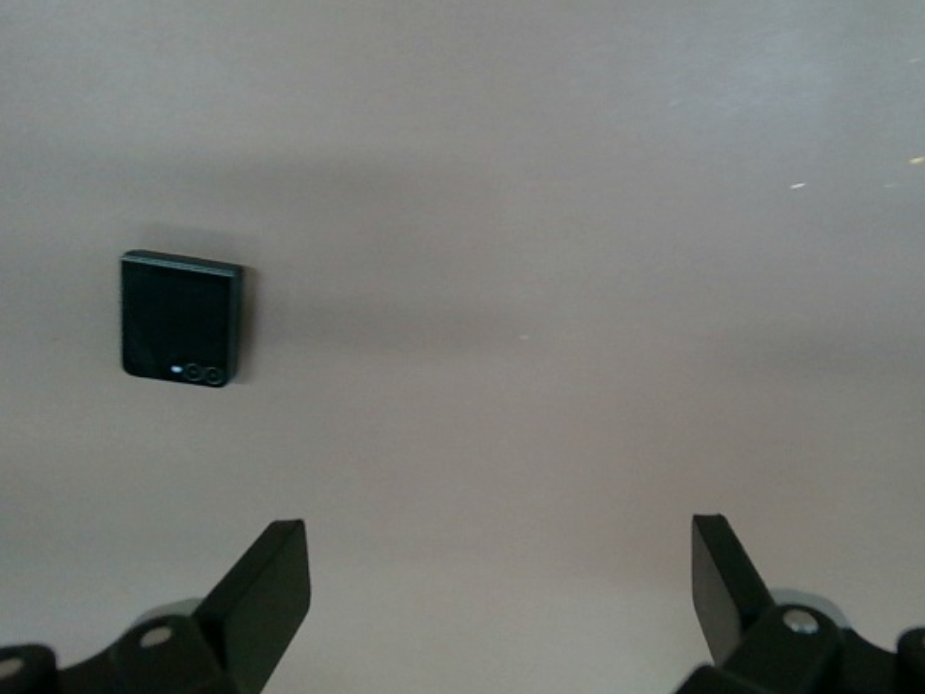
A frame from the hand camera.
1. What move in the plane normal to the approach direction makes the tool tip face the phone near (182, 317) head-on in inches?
8.6 in to the left; 0.6 in up
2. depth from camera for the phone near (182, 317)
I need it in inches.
About 16.3 in
